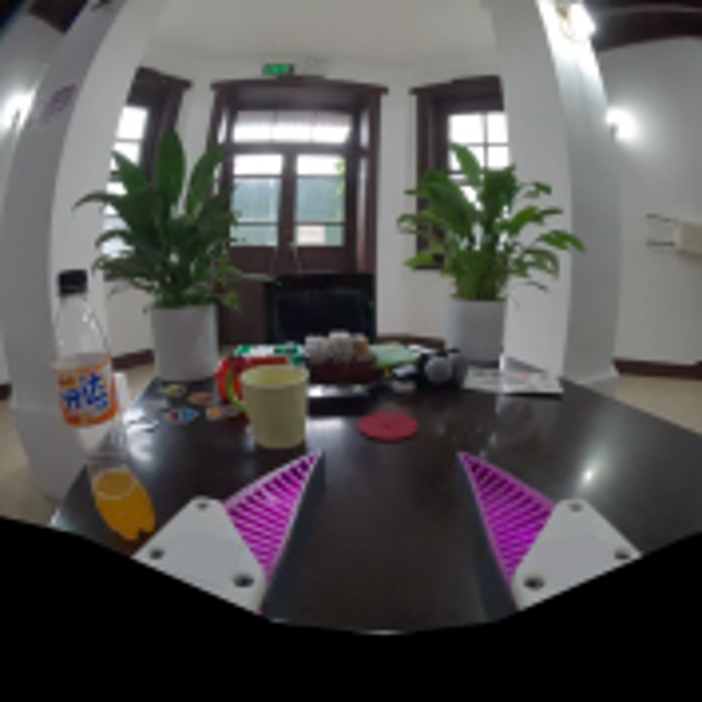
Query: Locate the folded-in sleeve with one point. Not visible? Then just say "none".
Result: none
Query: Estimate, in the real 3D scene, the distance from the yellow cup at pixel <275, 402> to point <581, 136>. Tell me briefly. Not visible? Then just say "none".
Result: distance from the yellow cup at pixel <275, 402> to point <581, 136> is roughly 1.65 m
